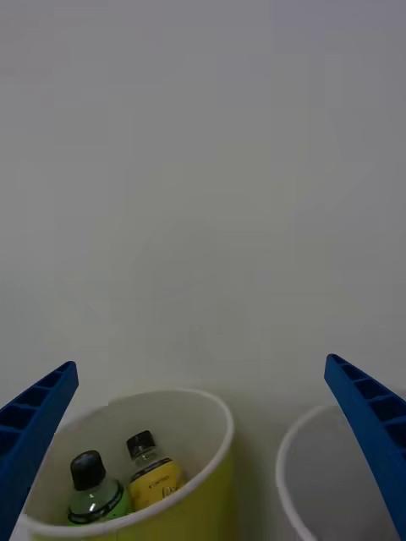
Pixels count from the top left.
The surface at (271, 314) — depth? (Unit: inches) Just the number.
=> 13.3
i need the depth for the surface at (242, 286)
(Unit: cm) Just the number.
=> 34.4
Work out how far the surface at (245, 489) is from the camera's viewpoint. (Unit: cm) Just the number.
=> 39.6
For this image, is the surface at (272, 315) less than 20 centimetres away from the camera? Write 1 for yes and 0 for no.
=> 0
